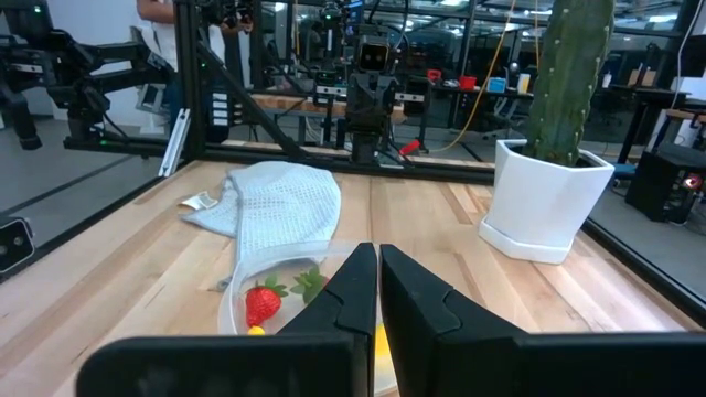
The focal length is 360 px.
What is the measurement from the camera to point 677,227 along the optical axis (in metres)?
2.601

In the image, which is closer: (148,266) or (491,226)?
(148,266)

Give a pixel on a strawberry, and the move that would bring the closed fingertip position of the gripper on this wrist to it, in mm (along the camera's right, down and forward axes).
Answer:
[263,303], offset (-87, 76, 204)

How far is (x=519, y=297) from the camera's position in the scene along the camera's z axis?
0.388m

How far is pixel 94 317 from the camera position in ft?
1.035

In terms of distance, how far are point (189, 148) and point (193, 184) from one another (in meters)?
0.150

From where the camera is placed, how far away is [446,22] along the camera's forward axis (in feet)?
12.579

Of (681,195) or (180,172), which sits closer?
(180,172)

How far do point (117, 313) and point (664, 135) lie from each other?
408.2cm

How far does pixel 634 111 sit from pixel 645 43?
3.136ft

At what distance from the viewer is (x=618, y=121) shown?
12.228 ft

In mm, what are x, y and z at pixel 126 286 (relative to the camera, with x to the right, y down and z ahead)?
(-225, 90, 356)

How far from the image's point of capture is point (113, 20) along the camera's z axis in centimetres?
306.3

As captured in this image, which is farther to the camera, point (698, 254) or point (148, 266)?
point (698, 254)

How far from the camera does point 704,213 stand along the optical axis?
2.835 meters

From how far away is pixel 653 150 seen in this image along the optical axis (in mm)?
2832

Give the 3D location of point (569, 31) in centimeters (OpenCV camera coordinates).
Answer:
(23.5, -17.7, 38.1)

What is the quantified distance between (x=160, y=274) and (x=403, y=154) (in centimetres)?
52.4
